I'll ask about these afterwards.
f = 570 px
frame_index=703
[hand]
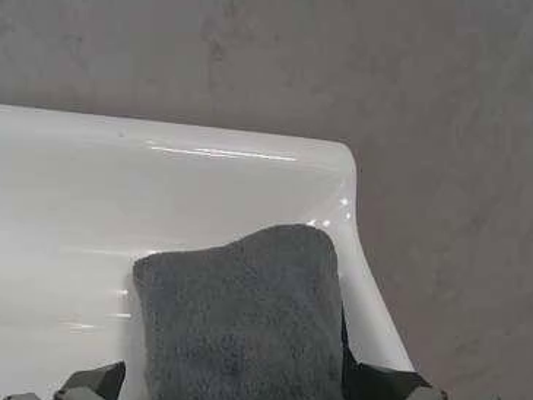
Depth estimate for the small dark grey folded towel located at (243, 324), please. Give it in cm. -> 21.7 cm
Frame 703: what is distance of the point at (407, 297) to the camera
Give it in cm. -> 44.4 cm
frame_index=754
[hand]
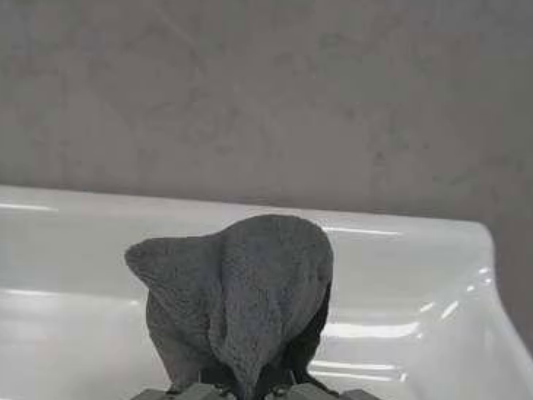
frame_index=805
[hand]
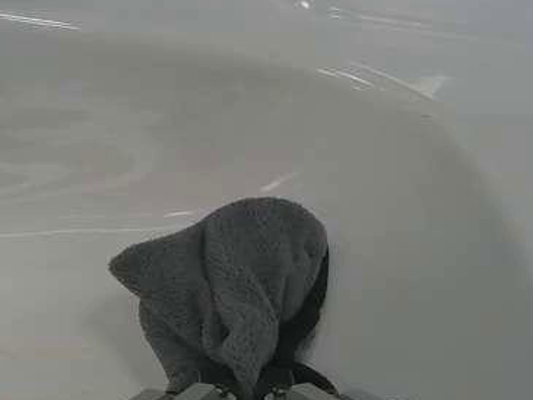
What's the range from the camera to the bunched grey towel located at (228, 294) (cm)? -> 18.7 cm
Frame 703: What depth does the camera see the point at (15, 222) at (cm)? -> 27.2 cm
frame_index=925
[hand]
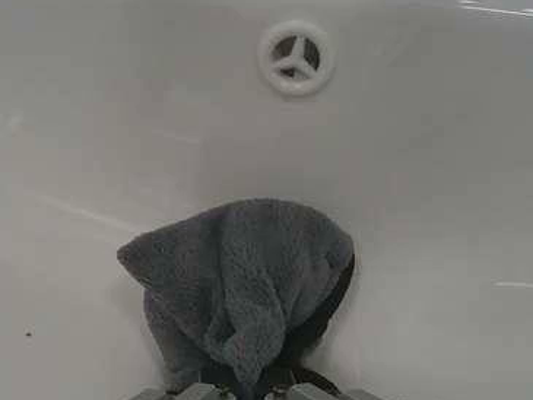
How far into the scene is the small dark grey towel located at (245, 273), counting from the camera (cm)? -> 18.8 cm
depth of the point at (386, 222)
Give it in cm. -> 23.1 cm
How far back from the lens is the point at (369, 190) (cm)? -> 23.0 cm
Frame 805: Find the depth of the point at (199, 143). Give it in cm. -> 27.6 cm
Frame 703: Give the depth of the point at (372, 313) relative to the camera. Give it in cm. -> 26.5 cm
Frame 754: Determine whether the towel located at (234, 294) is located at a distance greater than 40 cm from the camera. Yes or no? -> no
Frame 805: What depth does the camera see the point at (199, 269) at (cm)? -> 19.6 cm
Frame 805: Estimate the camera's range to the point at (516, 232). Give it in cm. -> 20.2 cm
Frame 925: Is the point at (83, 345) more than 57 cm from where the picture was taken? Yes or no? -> no
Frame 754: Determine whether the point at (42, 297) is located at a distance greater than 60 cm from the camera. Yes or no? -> no
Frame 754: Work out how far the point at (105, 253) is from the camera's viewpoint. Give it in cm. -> 36.9 cm
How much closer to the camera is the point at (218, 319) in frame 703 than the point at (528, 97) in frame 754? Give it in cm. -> 15.8 cm
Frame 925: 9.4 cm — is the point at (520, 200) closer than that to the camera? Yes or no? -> no
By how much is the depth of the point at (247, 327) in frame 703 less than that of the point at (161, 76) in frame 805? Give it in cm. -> 5.1 cm
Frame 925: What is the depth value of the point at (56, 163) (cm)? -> 25.0 cm
